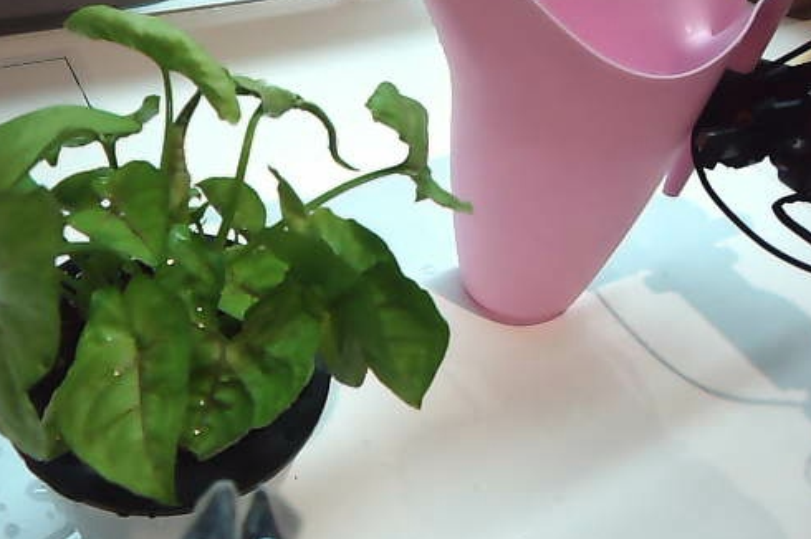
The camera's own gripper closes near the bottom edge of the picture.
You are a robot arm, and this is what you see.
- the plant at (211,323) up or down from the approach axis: Down
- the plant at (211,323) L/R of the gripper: Left
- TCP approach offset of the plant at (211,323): 4.7 in
